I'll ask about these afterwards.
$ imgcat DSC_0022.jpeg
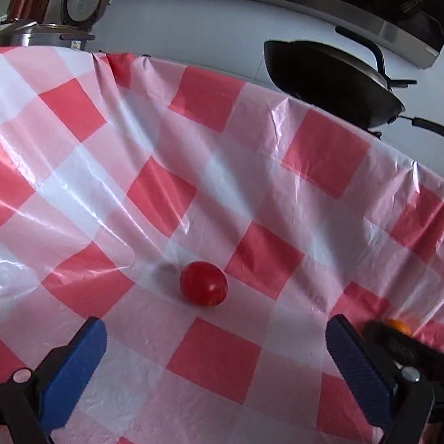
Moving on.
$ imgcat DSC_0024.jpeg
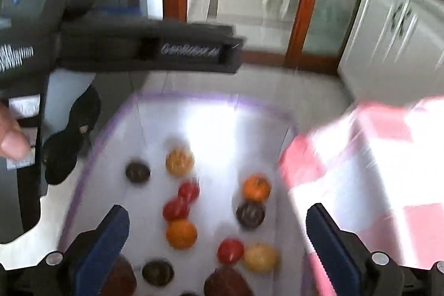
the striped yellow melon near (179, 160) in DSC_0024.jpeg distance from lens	39.1 cm
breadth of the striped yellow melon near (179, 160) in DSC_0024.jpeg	4.7 cm
